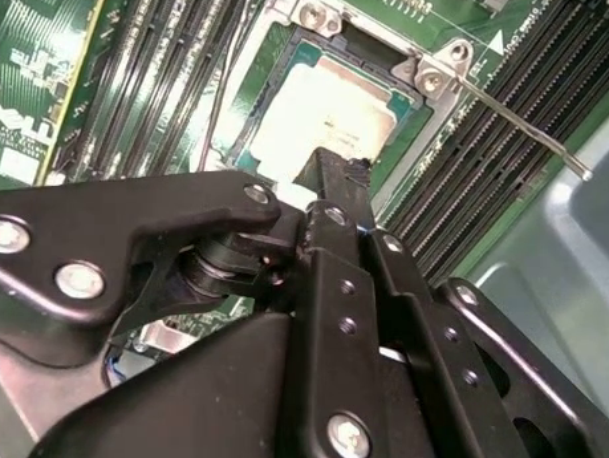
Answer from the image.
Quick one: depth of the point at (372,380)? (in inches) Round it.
approximately 3 in
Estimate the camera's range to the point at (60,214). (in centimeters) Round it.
approximately 8 cm
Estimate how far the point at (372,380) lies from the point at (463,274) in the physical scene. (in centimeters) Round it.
approximately 16 cm
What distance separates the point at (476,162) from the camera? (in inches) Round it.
approximately 8 in
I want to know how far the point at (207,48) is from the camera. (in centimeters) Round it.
approximately 17 cm
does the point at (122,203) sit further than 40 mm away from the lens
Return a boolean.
true
